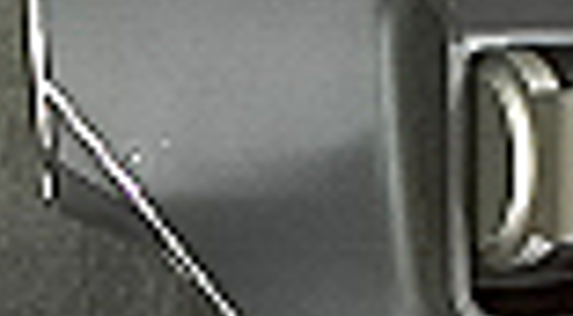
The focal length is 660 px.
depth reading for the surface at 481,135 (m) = 0.373
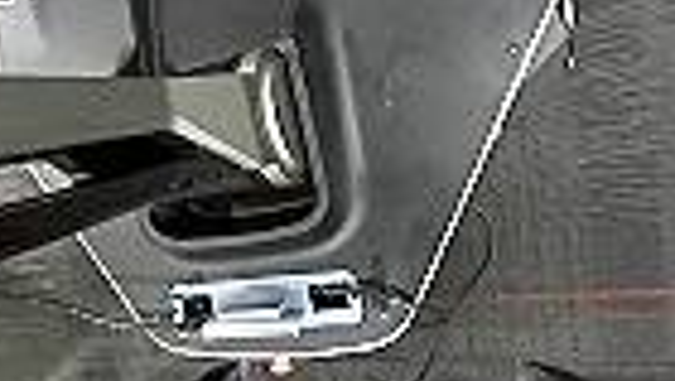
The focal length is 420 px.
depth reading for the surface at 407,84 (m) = 0.384
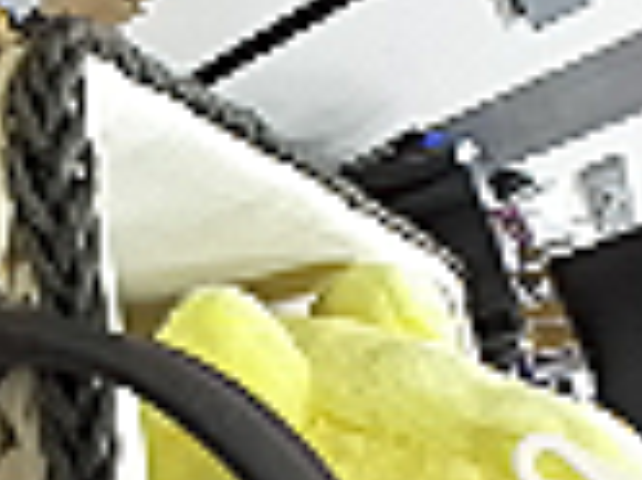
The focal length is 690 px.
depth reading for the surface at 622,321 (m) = 2.119
